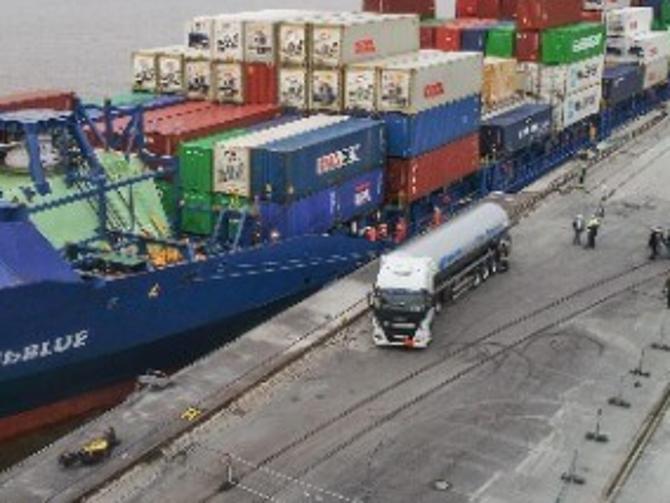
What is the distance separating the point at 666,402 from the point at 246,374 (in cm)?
991

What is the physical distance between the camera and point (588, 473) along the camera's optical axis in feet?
66.0

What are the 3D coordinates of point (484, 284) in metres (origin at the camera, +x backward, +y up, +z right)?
(-31.12, -1.03, 4.72)

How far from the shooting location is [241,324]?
94.7ft

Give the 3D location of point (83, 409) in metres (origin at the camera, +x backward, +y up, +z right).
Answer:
(-25.44, -4.25, -6.76)

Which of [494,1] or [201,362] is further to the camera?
[494,1]

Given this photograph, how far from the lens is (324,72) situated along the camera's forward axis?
3494 cm

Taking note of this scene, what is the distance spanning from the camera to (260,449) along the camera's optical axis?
20.4m

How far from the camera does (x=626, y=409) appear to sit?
2296 cm

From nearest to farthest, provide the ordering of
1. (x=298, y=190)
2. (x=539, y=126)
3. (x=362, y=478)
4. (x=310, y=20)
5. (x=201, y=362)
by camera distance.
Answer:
(x=362, y=478) → (x=201, y=362) → (x=298, y=190) → (x=310, y=20) → (x=539, y=126)

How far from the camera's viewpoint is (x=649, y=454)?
69.0ft

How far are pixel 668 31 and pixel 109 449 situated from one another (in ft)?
192

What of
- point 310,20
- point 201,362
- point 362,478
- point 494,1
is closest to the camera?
point 362,478

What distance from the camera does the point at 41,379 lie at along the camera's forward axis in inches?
917

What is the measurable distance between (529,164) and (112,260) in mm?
25974

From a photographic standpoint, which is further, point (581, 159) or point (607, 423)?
point (581, 159)

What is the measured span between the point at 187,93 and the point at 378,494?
71.3ft

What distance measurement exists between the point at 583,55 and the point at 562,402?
3057 centimetres

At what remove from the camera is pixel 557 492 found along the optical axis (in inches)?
762

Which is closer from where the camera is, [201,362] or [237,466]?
[237,466]

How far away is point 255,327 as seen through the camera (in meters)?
27.7

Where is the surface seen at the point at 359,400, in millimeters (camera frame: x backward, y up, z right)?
(-22869, -3488, 554)

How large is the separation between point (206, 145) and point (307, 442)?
12.0m
